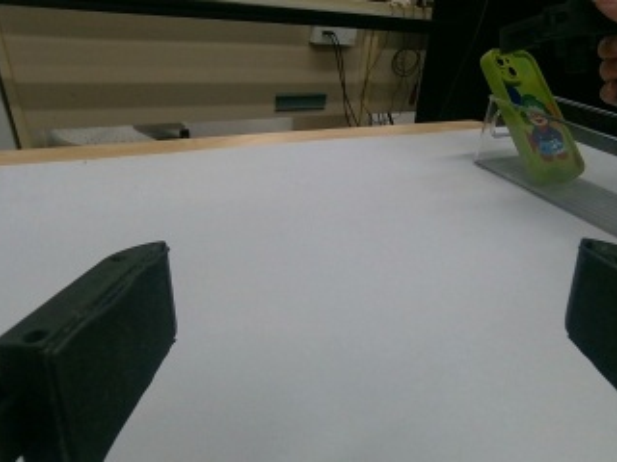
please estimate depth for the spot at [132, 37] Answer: About 125.2 cm from the camera.
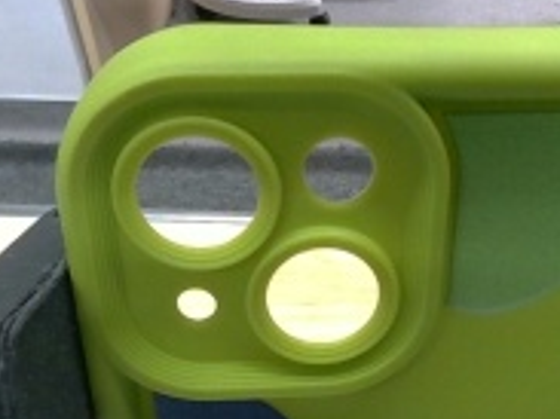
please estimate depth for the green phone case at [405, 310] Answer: About 7.5 cm from the camera.
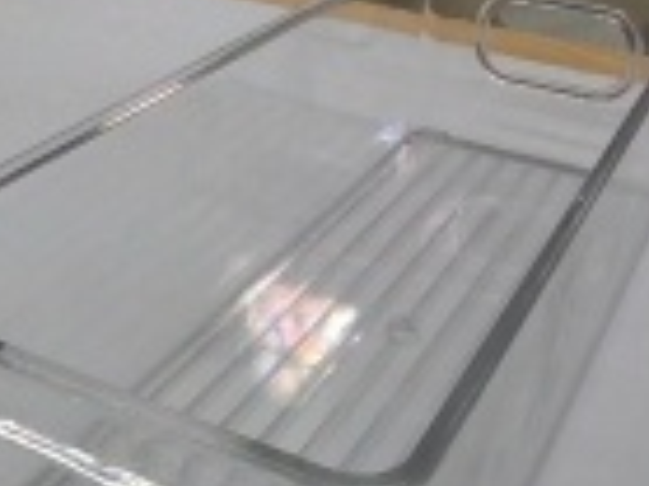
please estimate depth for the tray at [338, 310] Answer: About 27.8 cm from the camera.
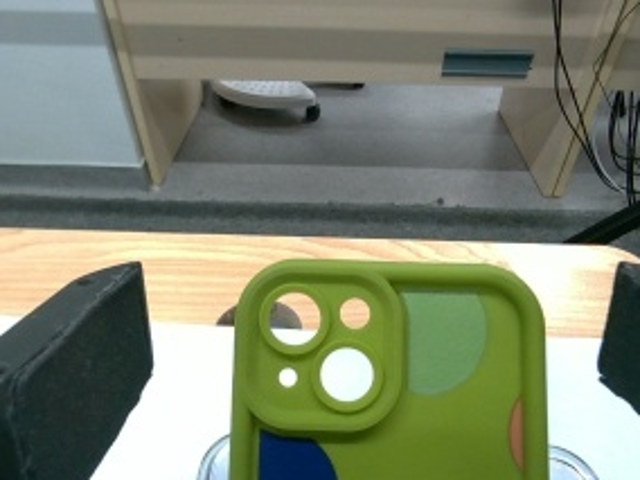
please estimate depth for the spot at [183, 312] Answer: About 28.5 cm from the camera.
